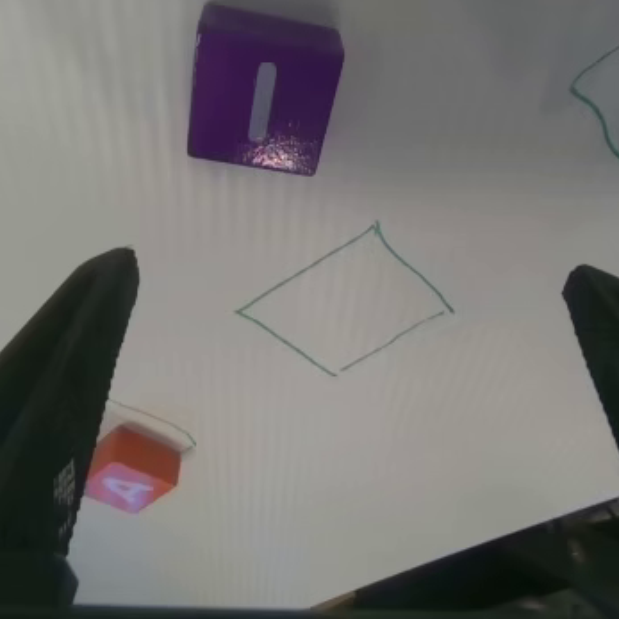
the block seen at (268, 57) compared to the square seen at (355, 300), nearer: block
